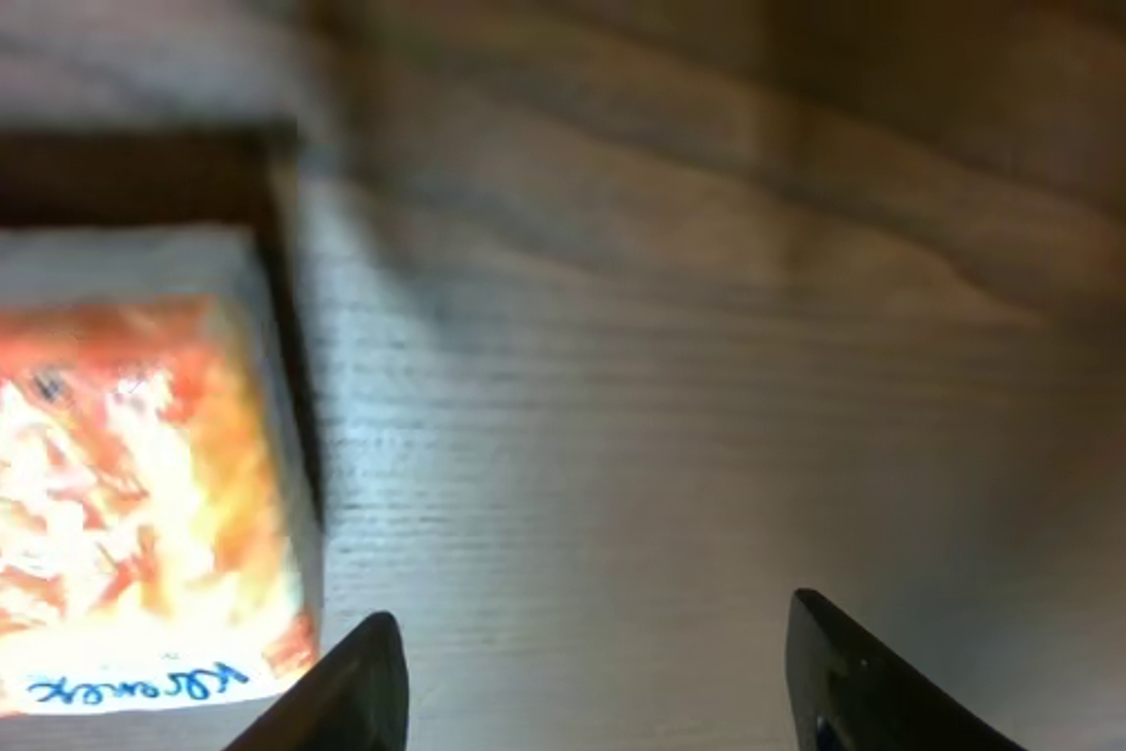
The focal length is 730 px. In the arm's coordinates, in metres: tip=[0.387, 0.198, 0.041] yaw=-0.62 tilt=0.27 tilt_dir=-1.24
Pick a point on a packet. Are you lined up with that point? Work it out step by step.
Packet: at (94, 524)
Spot straight below the gripper: (518, 436)
Error right in the picture ~ -0.057 m
Error up in the picture ~ 0.020 m (measured in the arm's xy plane; from this camera angle, the point appears below the landing spot)
Picture right, in the arm's axes = (cos(yaw), sin(yaw)) = (cos(-0.62), sin(-0.62)) = (0.814, -0.581)
Picture up, in the arm's axes = (-sin(yaw), cos(yaw)) = (0.581, 0.814)
Move = error right * picture right + error up * picture up = -0.057 * (0.814, -0.581) + 0.020 * (0.581, 0.814) = (-0.035, 0.049) m
New position = tip + move = (0.387, 0.198) + (-0.035, 0.049) = (0.352, 0.247) m
Distance to move = sqrt((-0.035)**2 + 0.049**2) = 0.060 m
Lined up (within 0.02 m)? 0.060 >= 0.02, so no
